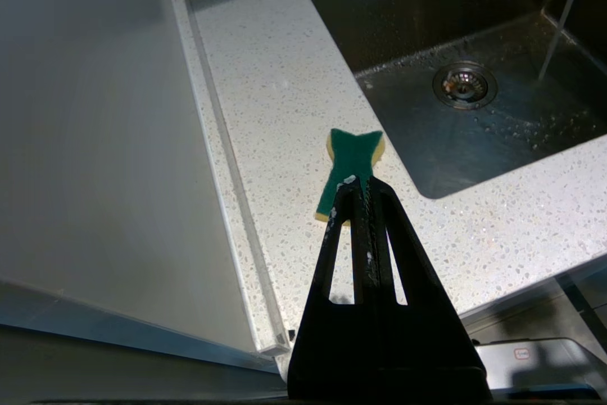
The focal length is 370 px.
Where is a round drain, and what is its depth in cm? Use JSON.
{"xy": [465, 83], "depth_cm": 69.3}
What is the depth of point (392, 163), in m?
0.352
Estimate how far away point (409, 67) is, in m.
0.725
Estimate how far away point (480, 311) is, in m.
0.296
